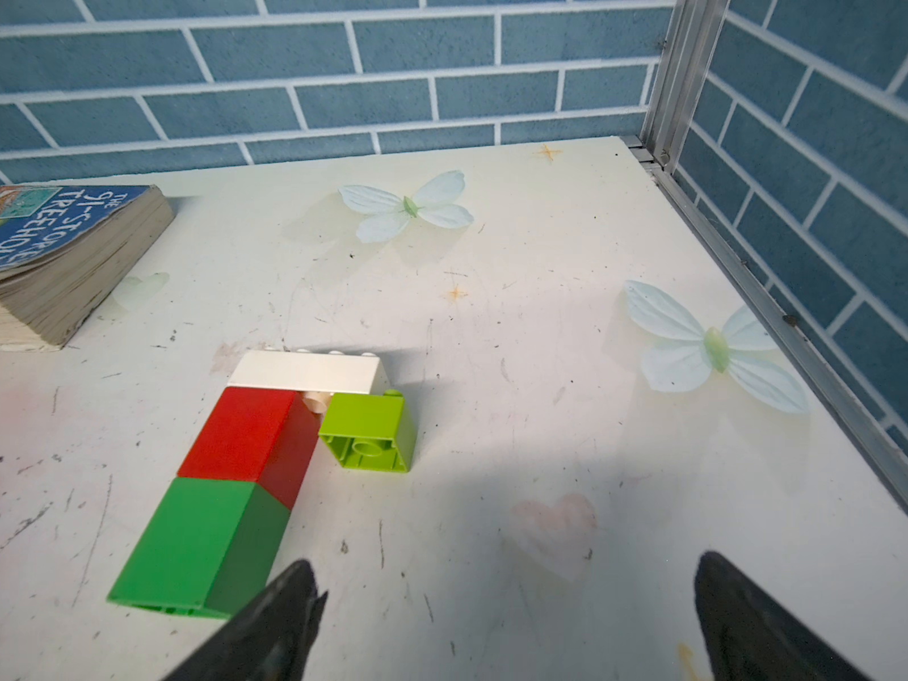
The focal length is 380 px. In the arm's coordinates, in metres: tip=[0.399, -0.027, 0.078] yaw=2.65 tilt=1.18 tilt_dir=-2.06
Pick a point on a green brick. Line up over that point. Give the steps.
Green brick: pixel (206, 542)
Going straight down, the gripper lands at: (499, 619)
Offset right in the image ~ -0.102 m
Offset up in the image ~ 0.016 m
Image right, in the arm's axes = (cos(yaw), sin(yaw)) = (cos(2.65), sin(2.65)) = (-0.882, 0.472)
Image up, in the arm's axes = (-sin(yaw), cos(yaw)) = (-0.472, -0.882)
Move = offset right * image right + offset up * image up = -0.102 * (-0.882, 0.472) + 0.016 * (-0.472, -0.882) = (0.082, -0.062) m
New position = tip + move = (0.399, -0.027) + (0.082, -0.062) = (0.481, -0.089) m
Length of the move = sqrt(0.082**2 + (-0.062)**2) = 0.103 m
Lined up to begin with (within 0.02 m)? 0.103 >= 0.02, so no
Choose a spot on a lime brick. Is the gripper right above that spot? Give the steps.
Lime brick: pixel (368, 430)
Going straight down, the gripper lands at: (499, 619)
Offset right in the image ~ -0.054 m
Offset up in the image ~ 0.056 m
Image right, in the arm's axes = (cos(yaw), sin(yaw)) = (cos(2.65), sin(2.65)) = (-0.882, 0.472)
Image up, in the arm's axes = (-sin(yaw), cos(yaw)) = (-0.472, -0.882)
Move = offset right * image right + offset up * image up = -0.054 * (-0.882, 0.472) + 0.056 * (-0.472, -0.882) = (0.021, -0.075) m
New position = tip + move = (0.399, -0.027) + (0.021, -0.075) = (0.420, -0.102) m
Length of the move = sqrt(0.021**2 + (-0.075)**2) = 0.078 m
Lined up (within 0.02 m)? 0.078 >= 0.02, so no
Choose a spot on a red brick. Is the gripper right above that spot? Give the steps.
Red brick: pixel (253, 424)
Going straight down, the gripper lands at: (499, 619)
Offset right in the image ~ -0.101 m
Offset up in the image ~ 0.058 m
Image right, in the arm's axes = (cos(yaw), sin(yaw)) = (cos(2.65), sin(2.65)) = (-0.882, 0.472)
Image up, in the arm's axes = (-sin(yaw), cos(yaw)) = (-0.472, -0.882)
Move = offset right * image right + offset up * image up = -0.101 * (-0.882, 0.472) + 0.058 * (-0.472, -0.882) = (0.062, -0.099) m
New position = tip + move = (0.399, -0.027) + (0.062, -0.099) = (0.461, -0.126) m
Length of the move = sqrt(0.062**2 + (-0.099)**2) = 0.117 m
Lined up (within 0.02 m)? 0.117 >= 0.02, so no
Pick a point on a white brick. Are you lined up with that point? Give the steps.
White brick: pixel (305, 372)
Going straight down, the gripper lands at: (499, 619)
Offset right in the image ~ -0.089 m
Offset up in the image ~ 0.084 m
Image right, in the arm's axes = (cos(yaw), sin(yaw)) = (cos(2.65), sin(2.65)) = (-0.882, 0.472)
Image up, in the arm's axes = (-sin(yaw), cos(yaw)) = (-0.472, -0.882)
Move = offset right * image right + offset up * image up = -0.089 * (-0.882, 0.472) + 0.084 * (-0.472, -0.882) = (0.039, -0.116) m
New position = tip + move = (0.399, -0.027) + (0.039, -0.116) = (0.438, -0.143) m
Length of the move = sqrt(0.039**2 + (-0.116)**2) = 0.122 m
Lined up (within 0.02 m)? 0.122 >= 0.02, so no
